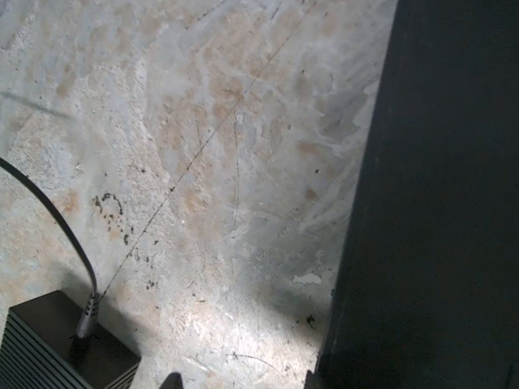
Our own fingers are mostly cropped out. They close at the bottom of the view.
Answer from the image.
side-to-side offset of the narrow ribbed black box @ (60, 387) from fingertips
I need it in cm. Round it. Use a full sentence.

The lateral shift required before the jaws line up with the narrow ribbed black box @ (60, 387) is 9 cm to the left.

If we only count the gripper's forward direction, how far is the narrow ribbed black box @ (60, 387) from the fingertips? I need it in cm. Round it. Use a full sentence.

The remaining forward travel before the fingers are even with the narrow ribbed black box @ (60, 387) is 3 cm.

